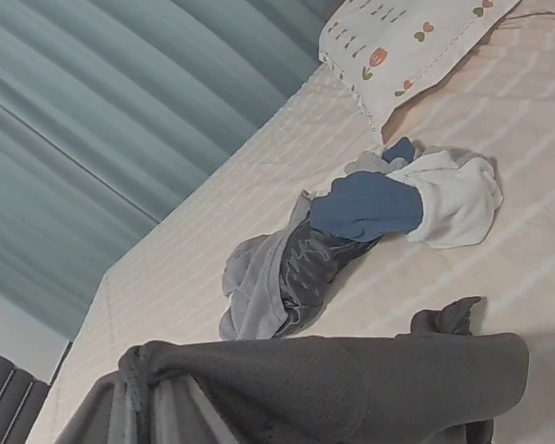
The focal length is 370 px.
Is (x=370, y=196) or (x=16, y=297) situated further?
(x=16, y=297)

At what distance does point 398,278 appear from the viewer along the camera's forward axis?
573 mm

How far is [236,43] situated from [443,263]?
1332 mm

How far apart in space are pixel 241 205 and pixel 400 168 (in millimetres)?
616

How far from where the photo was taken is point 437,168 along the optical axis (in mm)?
530

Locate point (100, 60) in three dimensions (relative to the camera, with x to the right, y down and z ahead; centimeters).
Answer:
(-77.9, -75.7, 145.6)

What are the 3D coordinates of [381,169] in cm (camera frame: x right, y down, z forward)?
(17.4, -8.2, 62.5)

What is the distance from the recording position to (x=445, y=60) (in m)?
0.701

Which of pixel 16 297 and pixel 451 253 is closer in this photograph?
pixel 451 253

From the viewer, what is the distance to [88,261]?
7.218 feet

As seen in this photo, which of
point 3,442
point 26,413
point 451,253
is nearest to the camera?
point 451,253

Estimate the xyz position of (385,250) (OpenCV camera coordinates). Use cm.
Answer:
(17.6, 4.6, 62.4)

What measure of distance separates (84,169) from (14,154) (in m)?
0.455

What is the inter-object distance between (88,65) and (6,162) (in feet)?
2.776

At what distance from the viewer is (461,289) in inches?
19.10

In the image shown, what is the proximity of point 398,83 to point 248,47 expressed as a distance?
3.196 feet

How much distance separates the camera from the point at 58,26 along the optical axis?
1322mm

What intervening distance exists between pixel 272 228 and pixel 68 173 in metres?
1.465

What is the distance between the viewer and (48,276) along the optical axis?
227.5cm

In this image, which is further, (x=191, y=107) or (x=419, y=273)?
(x=191, y=107)

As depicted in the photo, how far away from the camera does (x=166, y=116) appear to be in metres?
1.661

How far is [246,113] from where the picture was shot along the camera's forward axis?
1699 millimetres

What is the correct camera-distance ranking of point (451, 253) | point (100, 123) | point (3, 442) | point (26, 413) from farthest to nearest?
point (26, 413)
point (3, 442)
point (100, 123)
point (451, 253)
